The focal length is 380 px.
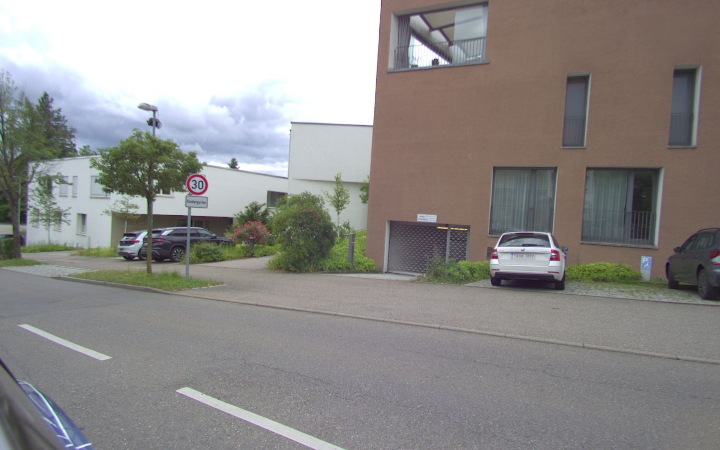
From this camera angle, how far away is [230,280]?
12051mm

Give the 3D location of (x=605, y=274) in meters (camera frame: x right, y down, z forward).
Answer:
(7.83, 1.53, 12.25)

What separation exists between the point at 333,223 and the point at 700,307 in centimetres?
1025

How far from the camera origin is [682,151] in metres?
12.4

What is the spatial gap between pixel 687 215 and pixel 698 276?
15.2ft

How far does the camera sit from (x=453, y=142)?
15.1 meters

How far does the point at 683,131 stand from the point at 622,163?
7.11ft

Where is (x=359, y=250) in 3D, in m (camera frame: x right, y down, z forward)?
(-0.04, 1.12, 16.83)

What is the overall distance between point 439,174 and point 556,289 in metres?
7.03

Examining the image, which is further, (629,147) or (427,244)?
(427,244)

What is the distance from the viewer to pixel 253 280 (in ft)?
38.0

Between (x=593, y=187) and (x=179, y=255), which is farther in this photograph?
(x=179, y=255)

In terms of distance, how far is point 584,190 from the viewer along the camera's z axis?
13462 millimetres

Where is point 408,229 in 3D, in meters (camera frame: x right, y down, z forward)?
(2.30, 0.22, 18.07)

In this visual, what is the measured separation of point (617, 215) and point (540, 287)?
5.94m

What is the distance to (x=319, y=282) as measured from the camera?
10.8 metres

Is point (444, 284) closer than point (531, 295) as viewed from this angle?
No

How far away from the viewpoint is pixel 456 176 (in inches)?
593

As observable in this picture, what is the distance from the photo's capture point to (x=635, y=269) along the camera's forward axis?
12121 millimetres

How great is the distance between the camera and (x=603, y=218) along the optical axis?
45.0 feet

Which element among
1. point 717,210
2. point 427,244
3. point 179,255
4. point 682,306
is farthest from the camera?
point 427,244

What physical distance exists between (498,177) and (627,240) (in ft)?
15.7

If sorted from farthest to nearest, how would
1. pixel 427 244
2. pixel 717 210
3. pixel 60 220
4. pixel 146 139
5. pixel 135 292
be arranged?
pixel 60 220 → pixel 427 244 → pixel 717 210 → pixel 146 139 → pixel 135 292
